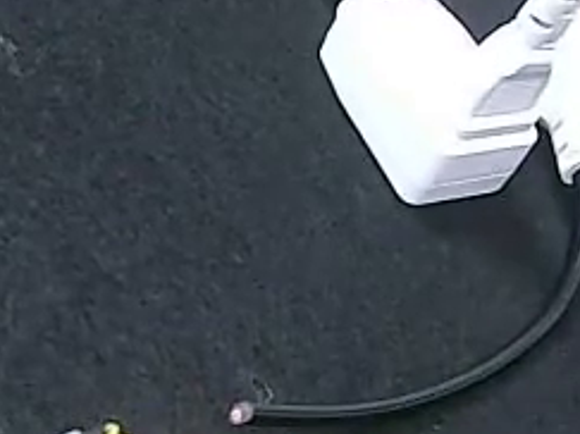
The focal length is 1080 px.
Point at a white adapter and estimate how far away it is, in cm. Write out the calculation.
Pixel: (442, 106)
Endpoints: (454, 15), (477, 195)
Apparent size = sqrt((477 - 454)^2 + (195 - 15)^2) = 181 px
True size: about 4.1 cm
Distance = focal length * true size / apparent size = 1080 * 4.1 / 181 = 24.5 cm
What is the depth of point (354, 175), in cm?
23.7
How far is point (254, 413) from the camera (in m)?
0.188
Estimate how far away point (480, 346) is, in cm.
21.8
